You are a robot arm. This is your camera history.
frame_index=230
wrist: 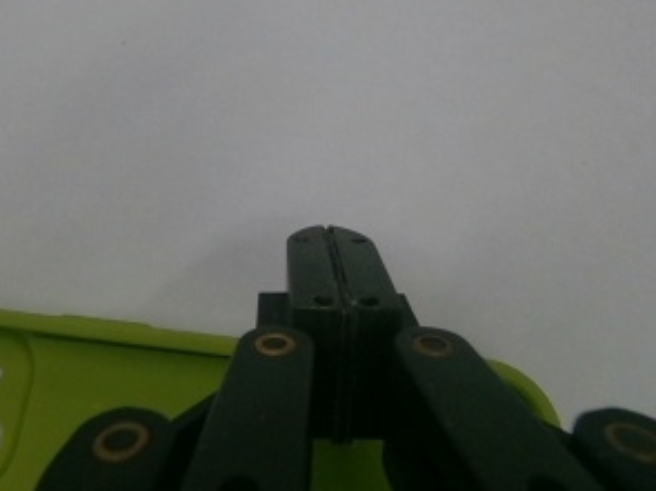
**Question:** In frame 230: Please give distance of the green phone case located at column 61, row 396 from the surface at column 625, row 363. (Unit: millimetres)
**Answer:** 130

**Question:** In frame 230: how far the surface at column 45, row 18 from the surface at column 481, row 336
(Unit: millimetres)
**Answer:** 153

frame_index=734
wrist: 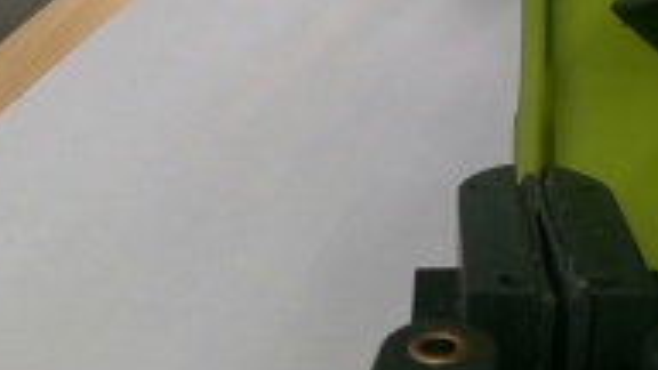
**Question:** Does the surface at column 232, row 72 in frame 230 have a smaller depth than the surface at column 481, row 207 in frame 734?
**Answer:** No

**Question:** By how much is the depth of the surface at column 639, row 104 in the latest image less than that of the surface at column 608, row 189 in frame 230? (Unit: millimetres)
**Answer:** 34

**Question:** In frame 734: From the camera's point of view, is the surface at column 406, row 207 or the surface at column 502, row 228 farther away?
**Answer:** surface at column 406, row 207

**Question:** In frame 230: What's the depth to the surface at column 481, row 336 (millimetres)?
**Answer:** 118

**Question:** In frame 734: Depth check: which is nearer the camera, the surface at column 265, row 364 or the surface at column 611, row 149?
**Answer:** surface at column 611, row 149

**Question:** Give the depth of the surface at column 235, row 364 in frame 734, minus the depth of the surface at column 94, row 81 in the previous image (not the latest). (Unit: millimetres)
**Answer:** 142

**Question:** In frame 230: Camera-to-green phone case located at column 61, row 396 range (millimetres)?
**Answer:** 104

